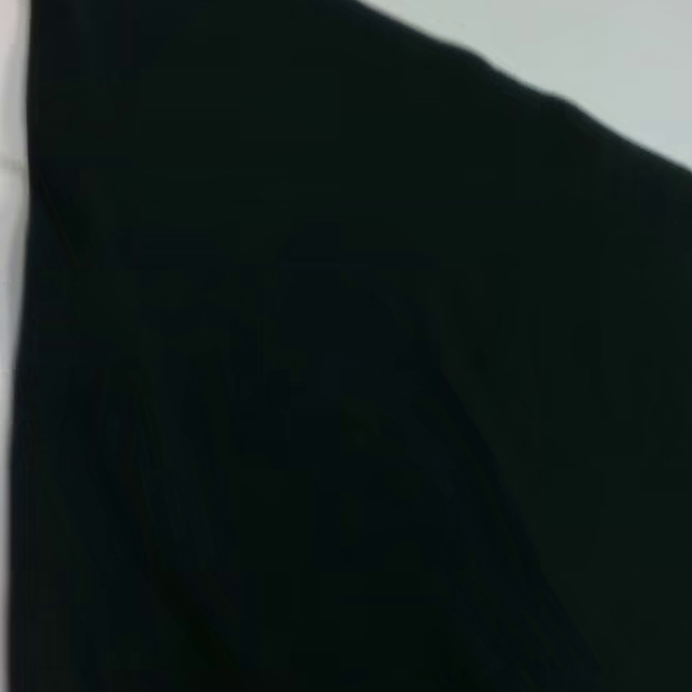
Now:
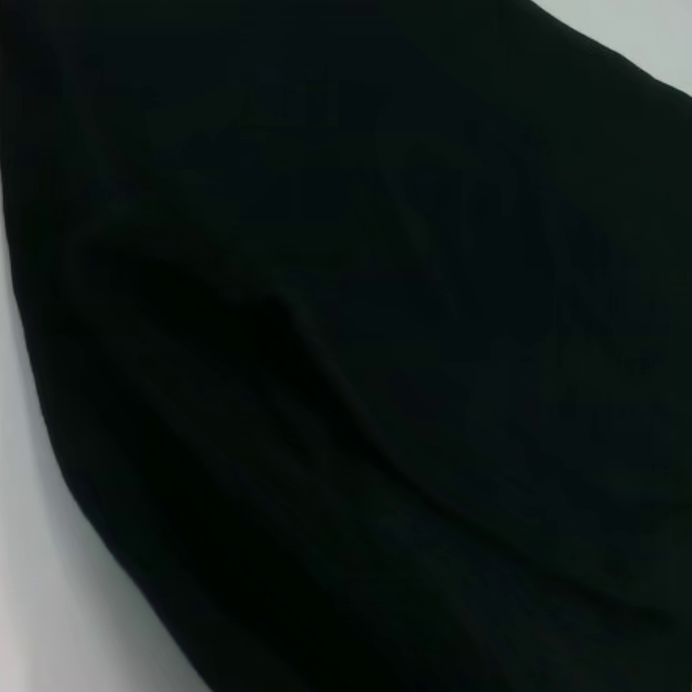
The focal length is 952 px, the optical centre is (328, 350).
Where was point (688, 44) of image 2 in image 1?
out of view
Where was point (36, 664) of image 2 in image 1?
out of view
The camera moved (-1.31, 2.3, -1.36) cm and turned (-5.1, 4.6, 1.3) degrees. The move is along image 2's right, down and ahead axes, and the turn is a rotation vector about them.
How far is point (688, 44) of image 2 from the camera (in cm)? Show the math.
Match in image 1: out of view, so can't triangulate
Estimated depth: about 66.5 cm
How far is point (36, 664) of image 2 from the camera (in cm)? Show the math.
Match in image 1: out of view, so can't triangulate
Estimated depth: about 19.5 cm
